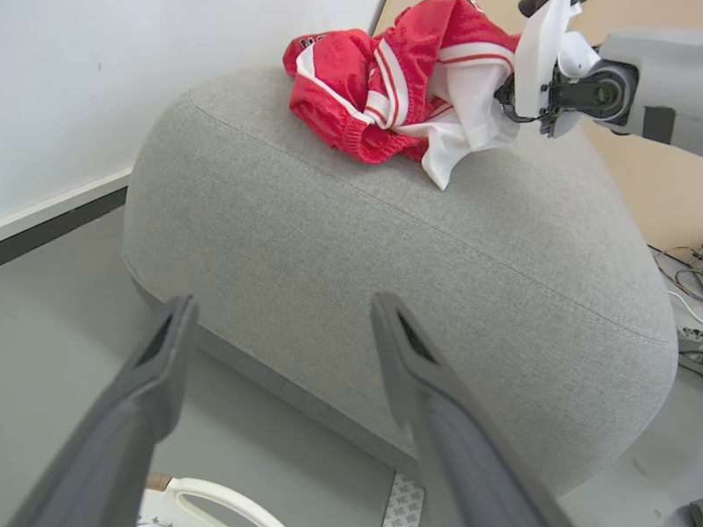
What is the depth value of pixel (x=450, y=280)? Reply in plain English. Depth: 37.8cm.
In terms of distance from the camera, does the large grey fabric sofa at pixel (x=414, y=270) exceed pixel (x=202, y=18)? Write 1 for yes and 0 for no. 0
what depth is pixel (x=366, y=382) at
Reply in plain English. 42.6cm, roughly.
